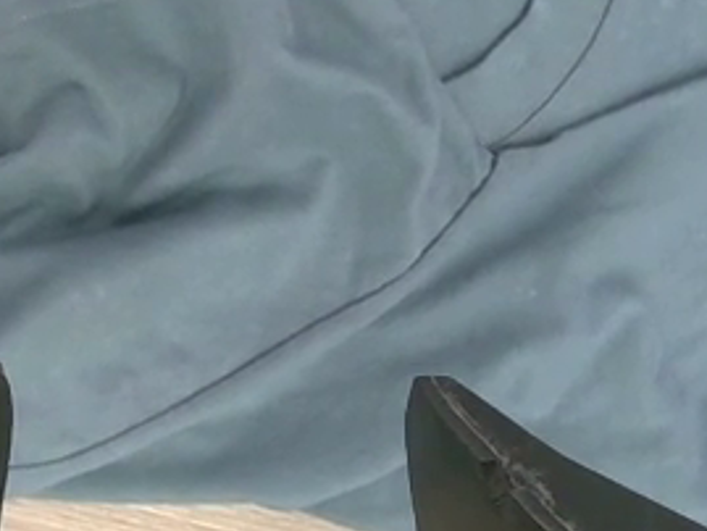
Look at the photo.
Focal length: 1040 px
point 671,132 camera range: 35.4 cm
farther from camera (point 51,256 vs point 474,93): point 474,93
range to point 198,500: 31.7 cm
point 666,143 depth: 35.4 cm
